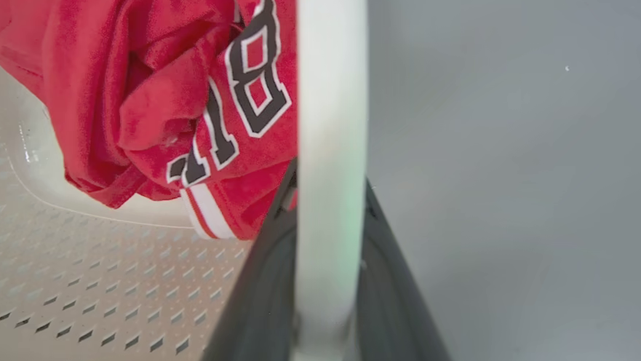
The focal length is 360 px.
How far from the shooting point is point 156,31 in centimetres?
17.4

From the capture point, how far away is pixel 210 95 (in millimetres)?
183

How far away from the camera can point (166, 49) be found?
0.586 feet

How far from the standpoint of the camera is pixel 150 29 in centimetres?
17.4

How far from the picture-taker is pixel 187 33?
7.10 inches
